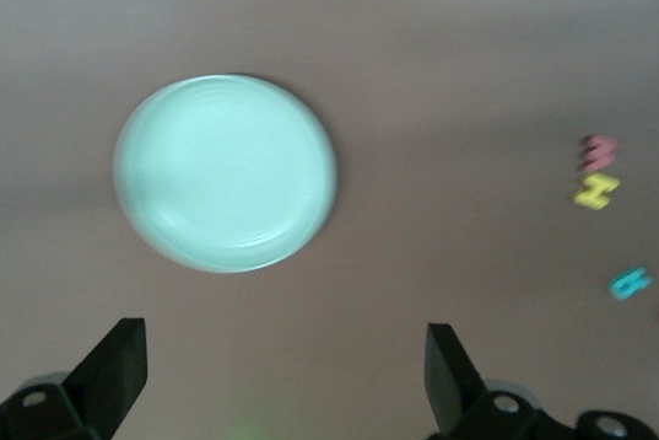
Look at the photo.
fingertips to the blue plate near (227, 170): 32.0 centimeters.
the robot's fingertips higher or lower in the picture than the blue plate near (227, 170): Lower.
